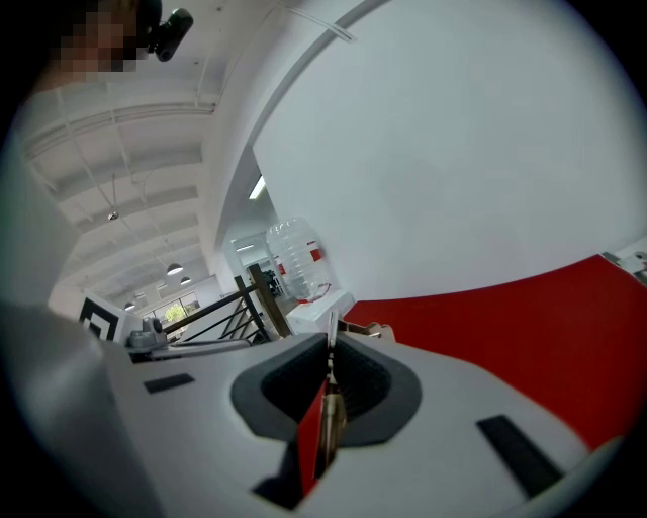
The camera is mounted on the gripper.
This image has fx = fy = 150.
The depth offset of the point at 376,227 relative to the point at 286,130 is -12.5 centimeters.
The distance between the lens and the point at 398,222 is 57.0 centimeters.
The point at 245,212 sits 441.1 centimeters from the camera.
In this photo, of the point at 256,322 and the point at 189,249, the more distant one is the point at 189,249.
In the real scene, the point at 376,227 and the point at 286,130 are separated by 81.1 centimeters, point to point.
